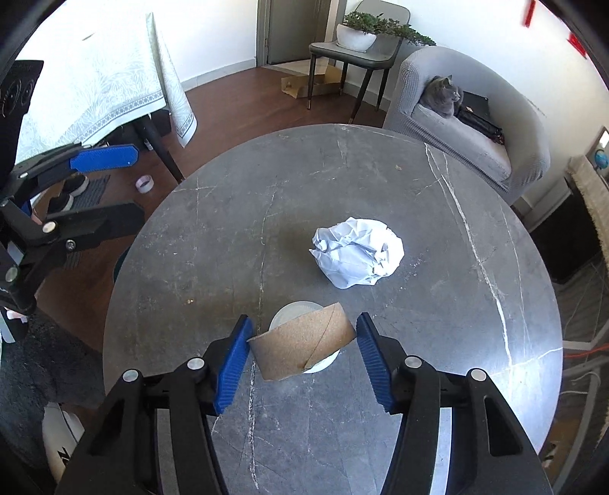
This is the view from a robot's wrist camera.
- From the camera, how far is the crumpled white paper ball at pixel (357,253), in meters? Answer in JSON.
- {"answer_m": 0.120}
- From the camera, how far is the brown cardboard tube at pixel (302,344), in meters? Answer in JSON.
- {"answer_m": 0.093}
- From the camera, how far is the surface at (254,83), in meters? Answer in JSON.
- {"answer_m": 1.429}
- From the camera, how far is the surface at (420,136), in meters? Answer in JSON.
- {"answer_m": 0.785}
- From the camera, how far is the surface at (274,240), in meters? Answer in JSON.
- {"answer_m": 0.167}
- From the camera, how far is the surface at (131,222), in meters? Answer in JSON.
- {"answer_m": 0.086}
